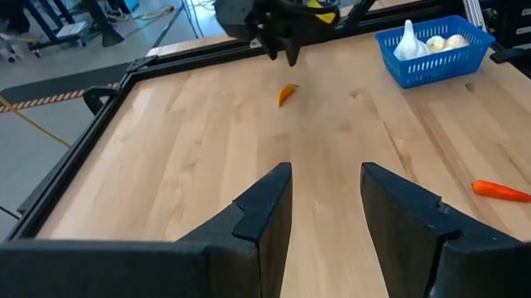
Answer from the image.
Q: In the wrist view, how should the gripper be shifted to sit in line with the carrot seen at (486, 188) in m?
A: The offset is 0.186m to the right and 0.116m down.
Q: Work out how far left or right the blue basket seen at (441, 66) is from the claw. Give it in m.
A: Roughly 0.207m to the right.
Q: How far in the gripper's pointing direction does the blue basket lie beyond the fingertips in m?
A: Approximately 0.385m.
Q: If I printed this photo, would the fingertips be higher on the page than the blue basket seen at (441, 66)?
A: No.
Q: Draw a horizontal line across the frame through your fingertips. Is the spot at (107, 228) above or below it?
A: The spot at (107, 228) appears below the fingertips in the frame.
